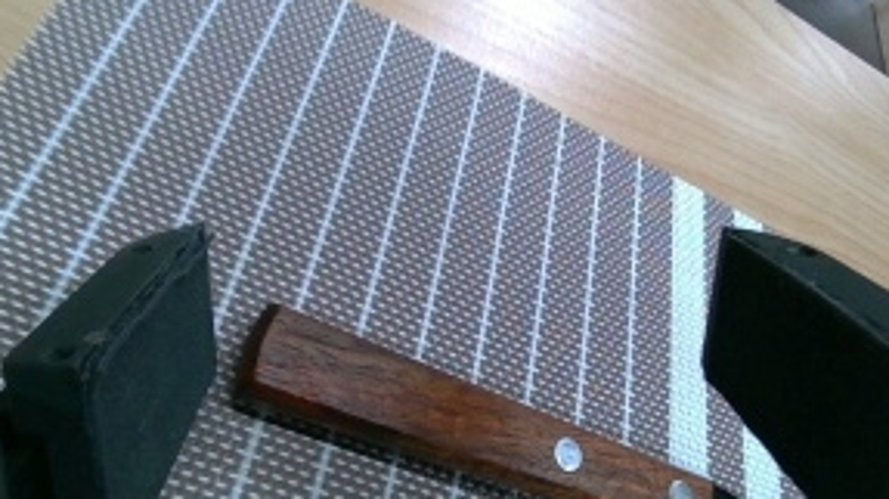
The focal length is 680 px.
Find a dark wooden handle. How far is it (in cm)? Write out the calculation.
Pixel: (317, 376)
Opposite edges: (470, 471), (495, 395)
Size in pixels = sqrt((495 - 470)^2 + (471 - 395)^2) = 80 px
Actual size ≈ 1.4 cm
Depth = focal length * actual size / size in pixels = 680 * 1.4 / 80 = 11.9 cm
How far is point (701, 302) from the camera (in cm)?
17.3
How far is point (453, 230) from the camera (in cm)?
14.9
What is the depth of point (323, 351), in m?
0.114
